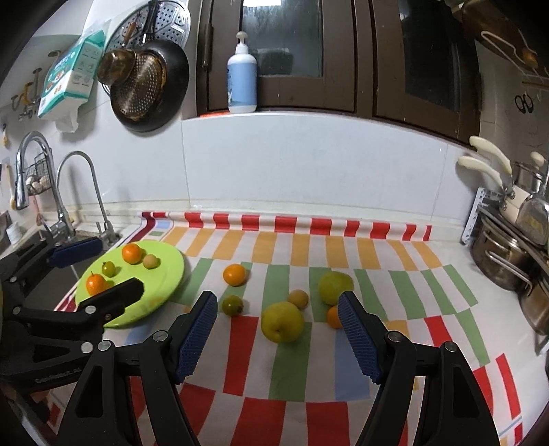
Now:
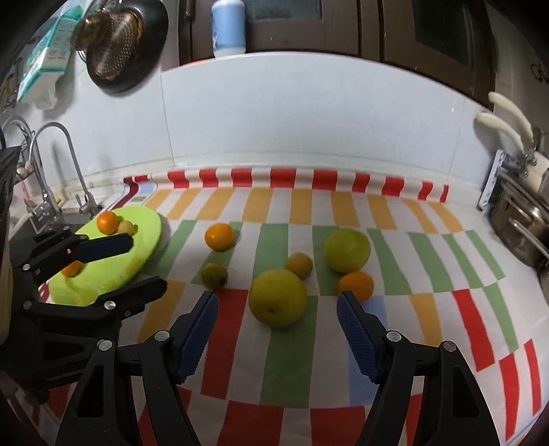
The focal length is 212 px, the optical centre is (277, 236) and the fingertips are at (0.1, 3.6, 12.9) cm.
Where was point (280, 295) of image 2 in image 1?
[284, 319]
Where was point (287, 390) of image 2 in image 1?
[288, 389]
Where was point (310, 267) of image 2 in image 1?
[306, 301]
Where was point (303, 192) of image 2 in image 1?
[302, 237]
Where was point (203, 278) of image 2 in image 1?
[223, 307]
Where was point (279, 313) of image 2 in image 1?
[283, 333]
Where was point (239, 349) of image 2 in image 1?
[252, 361]
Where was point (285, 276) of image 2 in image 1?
[287, 306]
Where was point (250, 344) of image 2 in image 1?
[261, 357]
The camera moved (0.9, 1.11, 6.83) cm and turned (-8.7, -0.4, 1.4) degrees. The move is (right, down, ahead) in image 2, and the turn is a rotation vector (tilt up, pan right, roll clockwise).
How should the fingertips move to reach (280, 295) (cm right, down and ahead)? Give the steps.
Match in image 1: (284, 319)
Lens distortion: too large to triangulate
Depth ≈ 15.8 cm
Right of the camera ≈ 0.3 cm
Down from the camera ≈ 4.6 cm
Offset = (right, down, depth) − fingertips = (0.3, 4.6, 15.8) − (0.1, 3.6, 12.9) = (0.2, 1.0, 2.9) cm
Between the fingers? no
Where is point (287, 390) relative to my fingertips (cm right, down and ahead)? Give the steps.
Match in image 1: (288, 389)
Lens distortion: too large to triangulate
Depth ≈ 13.2 cm
Right of the camera ≈ 0.8 cm
Down from the camera ≈ 11.9 cm
Offset = (right, down, depth) − fingertips = (0.8, 11.9, 13.2) − (0.1, 3.6, 12.9) = (0.7, 8.3, 0.3) cm
Between the fingers? no
